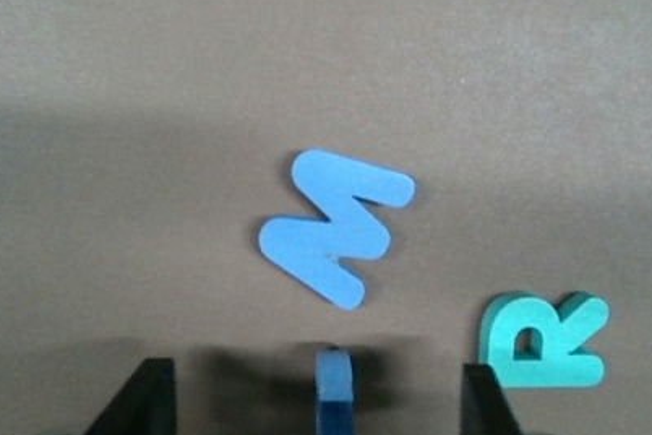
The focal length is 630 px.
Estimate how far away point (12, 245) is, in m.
0.16
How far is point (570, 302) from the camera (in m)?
0.17
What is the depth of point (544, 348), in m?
0.17
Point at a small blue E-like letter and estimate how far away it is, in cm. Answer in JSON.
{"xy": [304, 245], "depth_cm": 16.1}
